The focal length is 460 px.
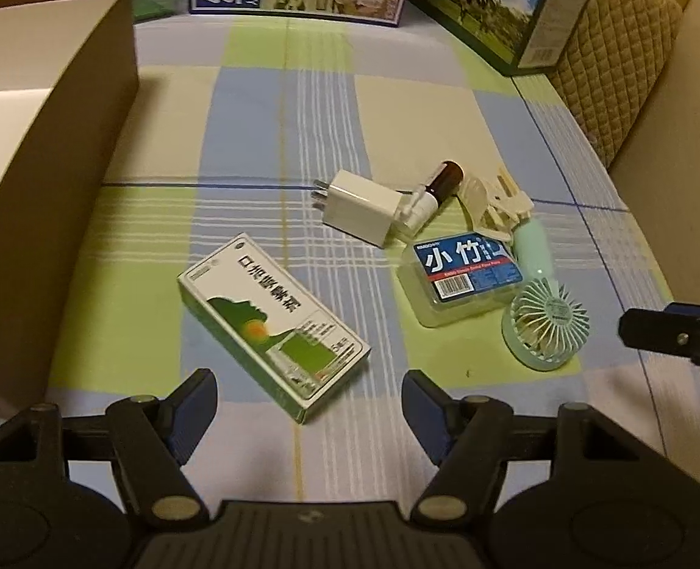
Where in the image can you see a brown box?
(77, 172)

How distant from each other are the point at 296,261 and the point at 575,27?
1.726ft

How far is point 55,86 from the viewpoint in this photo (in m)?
0.209

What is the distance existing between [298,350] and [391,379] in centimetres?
7.1

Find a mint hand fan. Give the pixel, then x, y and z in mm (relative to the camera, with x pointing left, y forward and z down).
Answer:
(544, 319), at (-137, 299, 26)

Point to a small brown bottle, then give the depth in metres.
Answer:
(435, 191), 0.361 metres

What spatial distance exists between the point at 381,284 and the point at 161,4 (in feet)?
1.453

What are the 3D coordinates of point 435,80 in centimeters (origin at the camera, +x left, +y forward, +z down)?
(-10.3, 48.7, -23.6)

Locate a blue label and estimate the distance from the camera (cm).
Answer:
(464, 277), 30.7 cm

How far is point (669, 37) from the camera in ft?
2.106

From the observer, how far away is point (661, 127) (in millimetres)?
799

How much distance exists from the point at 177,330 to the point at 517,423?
23.5 centimetres

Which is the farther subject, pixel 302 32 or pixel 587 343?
pixel 302 32

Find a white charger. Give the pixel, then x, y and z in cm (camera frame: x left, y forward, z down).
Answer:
(360,205), at (-0.8, 31.8, -5.5)

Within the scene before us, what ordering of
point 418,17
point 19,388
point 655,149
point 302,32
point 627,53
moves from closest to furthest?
point 19,388 → point 302,32 → point 418,17 → point 627,53 → point 655,149

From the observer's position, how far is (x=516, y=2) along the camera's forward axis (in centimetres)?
45.3

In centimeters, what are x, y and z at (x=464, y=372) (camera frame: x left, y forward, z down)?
(-7.9, 30.2, 6.1)

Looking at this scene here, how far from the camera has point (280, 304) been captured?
268mm

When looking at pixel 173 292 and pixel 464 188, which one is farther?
pixel 464 188

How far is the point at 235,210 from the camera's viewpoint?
0.337 m

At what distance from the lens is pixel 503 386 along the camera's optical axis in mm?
301

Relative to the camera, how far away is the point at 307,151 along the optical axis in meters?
0.383
